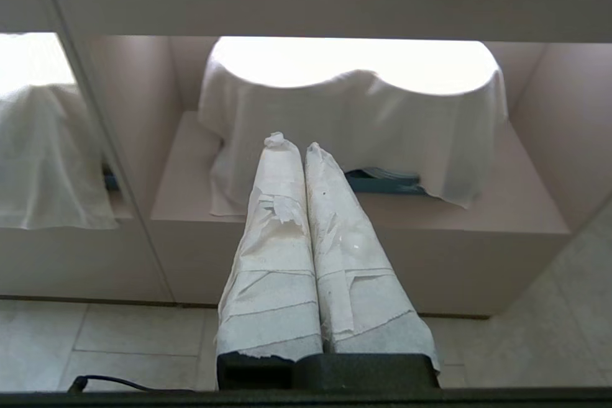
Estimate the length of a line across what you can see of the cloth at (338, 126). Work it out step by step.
Physical span ≈ 54.5 cm
Edges: (205, 126), (496, 126)
Span in pixels = 496 - 205 = 291 px
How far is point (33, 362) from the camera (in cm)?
100.7
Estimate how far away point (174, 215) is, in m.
0.802
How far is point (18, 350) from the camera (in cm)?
102.5
